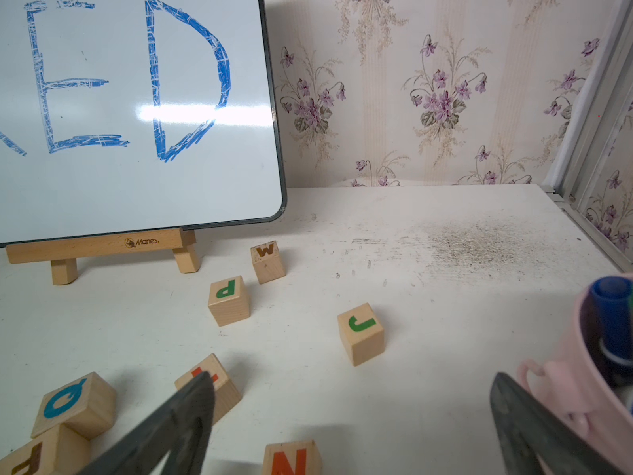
<question>In this wrist-cam shot, is the wooden block @ x=81, y=404 on the left or the right side of the fingers?</question>
<answer>left</answer>
<question>What forward advance puts the fingertips level with the wooden block @ x=81, y=404? [inches] Just the number.</question>
<answer>2.0</answer>
<question>Please check if the fingers are aligned to the pink cup within 2 inches. Write 1 for yes and 0 for no.</question>
<answer>0</answer>
<question>How far does the hand need to go straight ahead to be even with the white board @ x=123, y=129? [inches] Just the number.</question>
<answer>9.5</answer>
<question>Approach-axis distance from fingertips to the light-wood letter block @ x=361, y=329, please. [inches] Just the number.</question>
<answer>3.8</answer>
<question>The white board is the target. How far do I shift sideways and vertically to align? [inches] Just the number. Count right and down as positive.</question>
<answer>[-9.8, -2.2]</answer>
